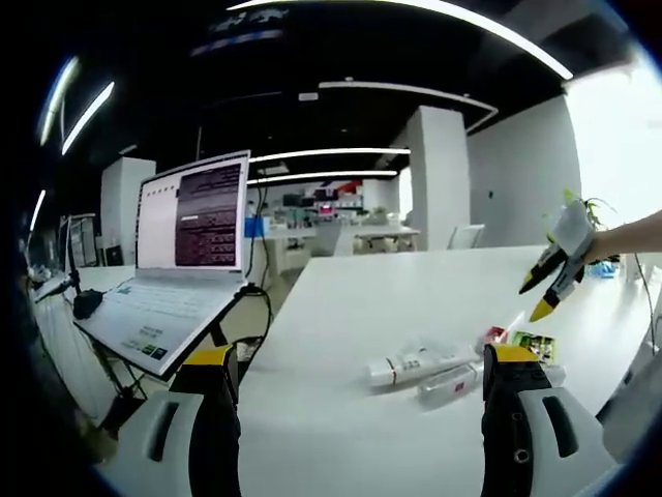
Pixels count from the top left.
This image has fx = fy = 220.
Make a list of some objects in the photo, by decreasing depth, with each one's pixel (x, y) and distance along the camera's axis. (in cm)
- white chair: [468, 236], 134.7 cm
- red packet: [497, 333], 29.5 cm
- white plastic tube: [395, 369], 26.9 cm

